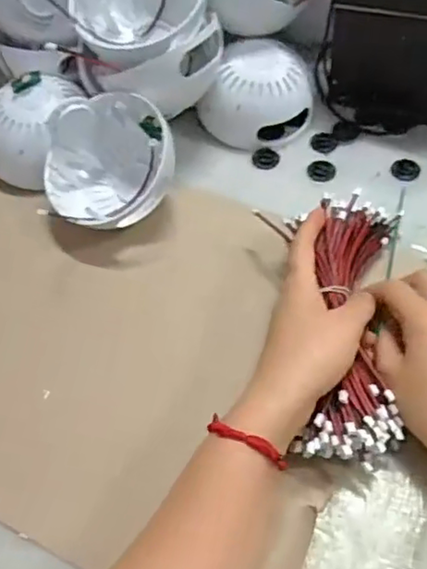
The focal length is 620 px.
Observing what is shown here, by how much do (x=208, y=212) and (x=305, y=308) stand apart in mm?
167

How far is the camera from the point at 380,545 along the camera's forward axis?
379mm

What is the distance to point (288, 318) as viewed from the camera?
399mm

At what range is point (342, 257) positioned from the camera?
45.4cm

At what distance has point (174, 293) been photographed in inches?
20.08

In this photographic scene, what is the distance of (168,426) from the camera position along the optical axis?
1.496 ft

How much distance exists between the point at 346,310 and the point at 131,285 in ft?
0.631

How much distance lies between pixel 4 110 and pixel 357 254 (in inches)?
13.06

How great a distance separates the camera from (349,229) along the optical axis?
1.535ft

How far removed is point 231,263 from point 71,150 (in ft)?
0.563

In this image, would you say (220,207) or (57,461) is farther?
(220,207)

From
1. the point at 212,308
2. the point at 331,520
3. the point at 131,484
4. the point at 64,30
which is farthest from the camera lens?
the point at 64,30

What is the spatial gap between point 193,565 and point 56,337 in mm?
225

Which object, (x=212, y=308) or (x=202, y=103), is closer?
(x=212, y=308)

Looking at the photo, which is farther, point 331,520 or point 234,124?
point 234,124

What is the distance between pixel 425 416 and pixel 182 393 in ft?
0.592

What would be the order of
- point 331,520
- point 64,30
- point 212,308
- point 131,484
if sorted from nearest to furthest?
point 331,520, point 131,484, point 212,308, point 64,30

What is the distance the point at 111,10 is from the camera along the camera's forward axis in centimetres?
54.7

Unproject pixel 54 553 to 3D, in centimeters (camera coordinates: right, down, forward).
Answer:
(-10.5, 17.9, 40.5)

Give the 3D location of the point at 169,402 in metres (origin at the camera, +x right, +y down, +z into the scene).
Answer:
(-0.033, 0.090, 0.466)

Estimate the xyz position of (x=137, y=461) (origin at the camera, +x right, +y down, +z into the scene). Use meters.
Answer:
(-0.055, 0.128, 0.444)

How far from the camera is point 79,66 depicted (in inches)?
22.07

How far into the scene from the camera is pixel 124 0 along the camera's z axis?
1.817 feet
